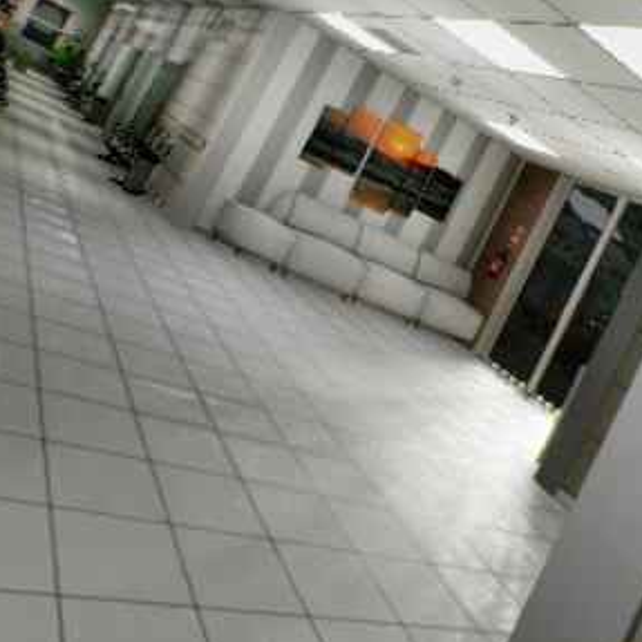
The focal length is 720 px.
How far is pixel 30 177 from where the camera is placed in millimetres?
8625

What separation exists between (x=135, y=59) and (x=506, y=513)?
48.6 ft

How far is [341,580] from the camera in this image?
12.0 ft

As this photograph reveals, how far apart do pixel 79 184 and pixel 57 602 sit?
7683 mm

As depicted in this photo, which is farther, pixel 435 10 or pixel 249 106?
pixel 249 106

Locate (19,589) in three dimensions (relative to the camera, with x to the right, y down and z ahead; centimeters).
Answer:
(-94, 82, 274)

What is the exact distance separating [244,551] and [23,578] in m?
0.99

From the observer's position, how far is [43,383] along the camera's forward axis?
4.14 m

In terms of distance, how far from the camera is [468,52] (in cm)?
656

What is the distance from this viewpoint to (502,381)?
1052cm

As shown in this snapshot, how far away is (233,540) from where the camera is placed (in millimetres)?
3561

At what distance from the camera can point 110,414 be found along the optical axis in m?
4.15

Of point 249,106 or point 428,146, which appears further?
point 428,146

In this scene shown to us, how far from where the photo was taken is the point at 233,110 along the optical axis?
9.76 metres

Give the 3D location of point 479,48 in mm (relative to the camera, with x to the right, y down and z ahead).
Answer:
(1466, -2532, 6189)

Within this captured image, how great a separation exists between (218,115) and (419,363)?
4559 mm

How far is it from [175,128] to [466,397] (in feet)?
21.4

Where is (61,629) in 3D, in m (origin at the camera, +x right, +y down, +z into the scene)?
(-0.77, 0.92, 2.66)

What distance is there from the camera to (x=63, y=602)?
277 cm

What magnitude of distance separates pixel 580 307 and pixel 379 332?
122 inches

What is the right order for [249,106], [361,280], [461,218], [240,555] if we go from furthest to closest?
[461,218]
[361,280]
[249,106]
[240,555]

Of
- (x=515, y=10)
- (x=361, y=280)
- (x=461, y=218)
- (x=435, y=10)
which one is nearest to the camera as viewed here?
(x=515, y=10)
